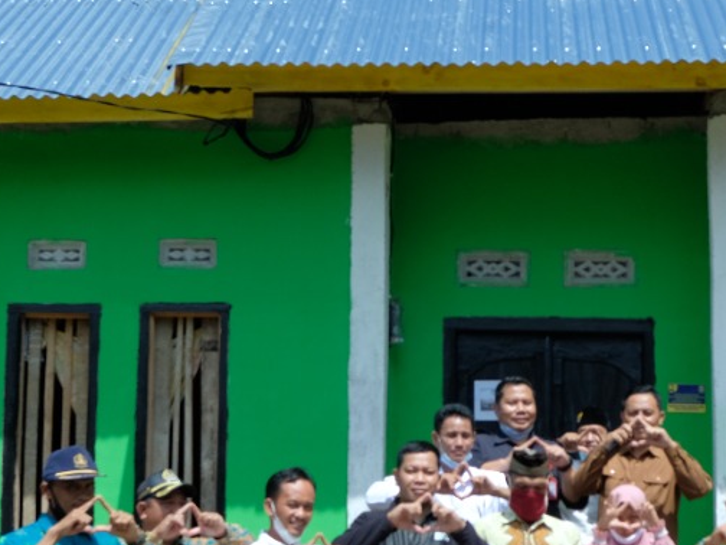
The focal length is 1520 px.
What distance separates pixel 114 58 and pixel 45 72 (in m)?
0.45

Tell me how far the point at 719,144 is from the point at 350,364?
2.37 meters

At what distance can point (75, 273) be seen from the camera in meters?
8.79

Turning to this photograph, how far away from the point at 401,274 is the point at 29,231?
211cm

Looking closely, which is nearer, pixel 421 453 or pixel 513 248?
pixel 421 453

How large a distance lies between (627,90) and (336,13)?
1.79 m

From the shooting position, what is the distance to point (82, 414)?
342 inches

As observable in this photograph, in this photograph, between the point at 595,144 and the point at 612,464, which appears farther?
the point at 595,144

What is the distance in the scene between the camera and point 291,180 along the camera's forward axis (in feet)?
28.5

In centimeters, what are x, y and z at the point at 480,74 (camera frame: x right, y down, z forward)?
(62, -103, 799)

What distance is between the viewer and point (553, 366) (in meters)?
8.84

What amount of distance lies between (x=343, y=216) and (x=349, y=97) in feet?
2.22

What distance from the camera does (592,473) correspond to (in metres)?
6.78

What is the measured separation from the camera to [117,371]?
340 inches

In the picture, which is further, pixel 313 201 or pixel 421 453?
pixel 313 201

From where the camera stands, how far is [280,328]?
8536 millimetres

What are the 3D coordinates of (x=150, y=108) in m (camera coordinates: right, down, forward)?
(-1.15, -0.89, 8.54)

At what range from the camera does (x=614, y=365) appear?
28.9 ft

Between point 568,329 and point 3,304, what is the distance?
3.20m

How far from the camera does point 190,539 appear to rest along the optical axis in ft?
20.1

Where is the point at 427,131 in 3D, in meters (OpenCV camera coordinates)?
(0.39, -0.84, 9.13)
